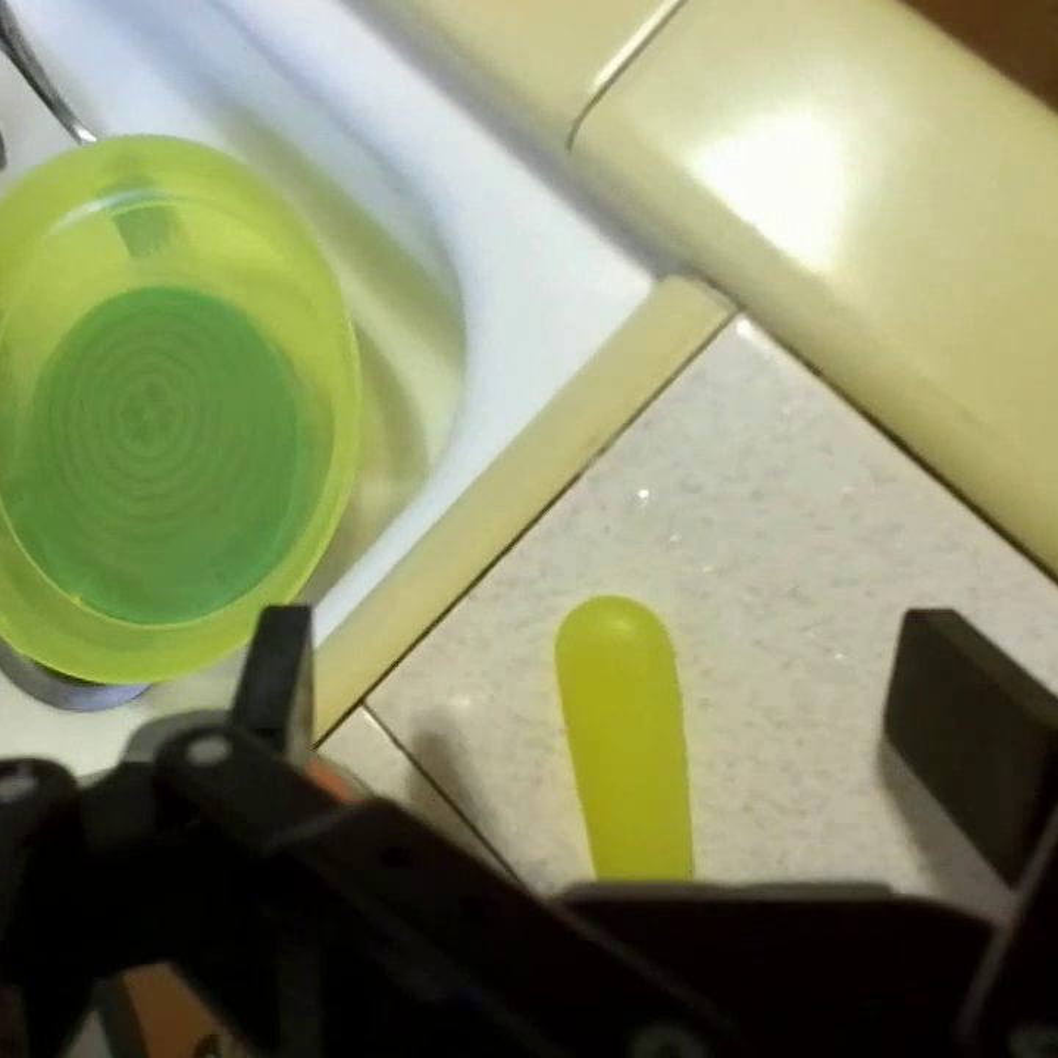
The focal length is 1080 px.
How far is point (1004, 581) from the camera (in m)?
0.18
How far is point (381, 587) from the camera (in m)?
0.23
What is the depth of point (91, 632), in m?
0.39
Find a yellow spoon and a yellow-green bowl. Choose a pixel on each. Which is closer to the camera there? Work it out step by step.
Yellow spoon: pixel (619, 695), depth ≈ 20.0 cm
Yellow-green bowl: pixel (135, 379), depth ≈ 39.3 cm
Depths: 20.0 < 39.3
Answer: yellow spoon
